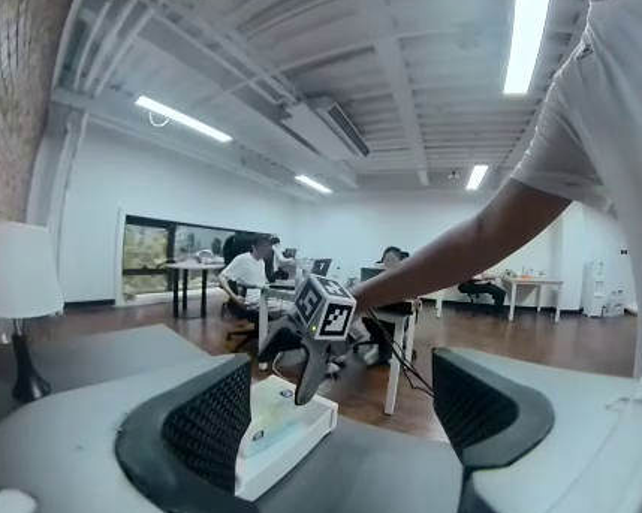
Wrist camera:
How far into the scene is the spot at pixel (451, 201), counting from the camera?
3.980 m from the camera.
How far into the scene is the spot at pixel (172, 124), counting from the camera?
2.510 m from the camera.
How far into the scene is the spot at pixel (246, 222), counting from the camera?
4.451 m from the camera.
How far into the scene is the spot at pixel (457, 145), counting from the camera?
2.910 m from the camera.
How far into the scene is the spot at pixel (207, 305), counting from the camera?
3.351 m from the camera.
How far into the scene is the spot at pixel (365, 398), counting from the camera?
1.473 m from the camera.
